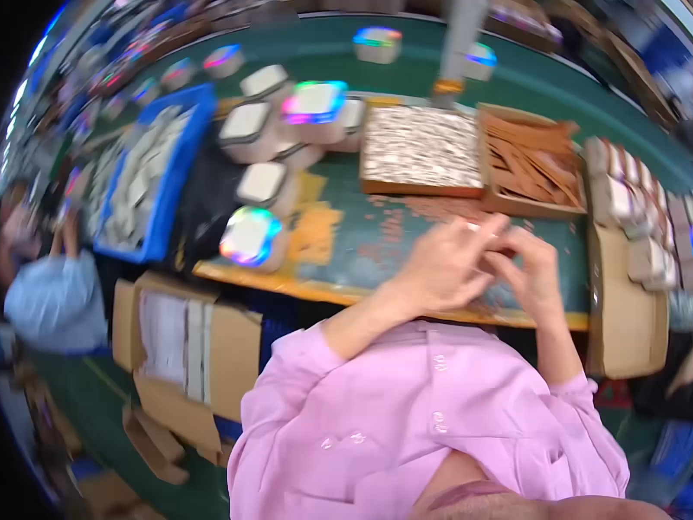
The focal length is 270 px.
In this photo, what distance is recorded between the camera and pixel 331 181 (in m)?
0.46

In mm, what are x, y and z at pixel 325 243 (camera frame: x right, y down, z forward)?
(-36, -27, 444)

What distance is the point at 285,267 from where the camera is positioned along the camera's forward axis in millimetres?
446

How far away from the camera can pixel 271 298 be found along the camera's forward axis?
0.83m

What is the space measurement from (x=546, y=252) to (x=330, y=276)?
12.56 inches

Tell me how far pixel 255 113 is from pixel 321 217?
0.697 feet

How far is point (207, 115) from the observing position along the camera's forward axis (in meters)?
0.48

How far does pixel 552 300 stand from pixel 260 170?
0.46 meters

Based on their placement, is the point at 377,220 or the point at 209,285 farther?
the point at 209,285

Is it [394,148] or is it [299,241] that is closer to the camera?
[394,148]

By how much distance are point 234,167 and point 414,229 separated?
33.6 centimetres

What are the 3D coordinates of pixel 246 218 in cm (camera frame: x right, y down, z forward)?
(-15.9, -6.5, 39.6)

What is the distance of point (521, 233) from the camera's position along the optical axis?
0.25 m

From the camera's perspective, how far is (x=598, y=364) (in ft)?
0.92

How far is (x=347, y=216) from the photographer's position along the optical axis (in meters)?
0.45

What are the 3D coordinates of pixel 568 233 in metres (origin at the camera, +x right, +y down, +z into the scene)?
(0.424, -0.054, 0.378)

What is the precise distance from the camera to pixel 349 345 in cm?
30.3

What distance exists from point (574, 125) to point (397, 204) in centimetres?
40.1

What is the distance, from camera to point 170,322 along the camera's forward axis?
69.2 centimetres

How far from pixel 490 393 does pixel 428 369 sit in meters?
0.08
